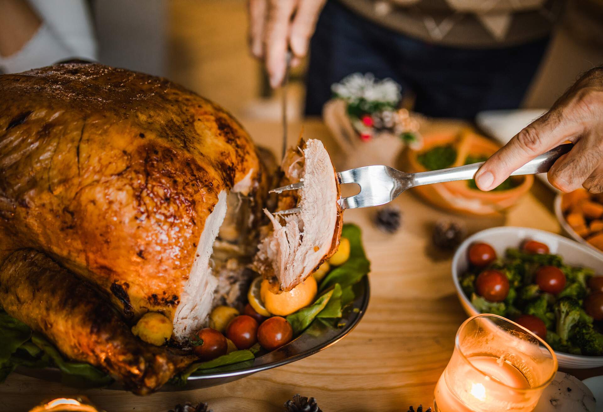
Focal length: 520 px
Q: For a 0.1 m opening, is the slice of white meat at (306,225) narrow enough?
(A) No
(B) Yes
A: B
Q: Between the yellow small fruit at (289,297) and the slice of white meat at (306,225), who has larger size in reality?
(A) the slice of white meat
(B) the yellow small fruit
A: A
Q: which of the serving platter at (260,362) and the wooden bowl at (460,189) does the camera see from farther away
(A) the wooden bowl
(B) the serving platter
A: A
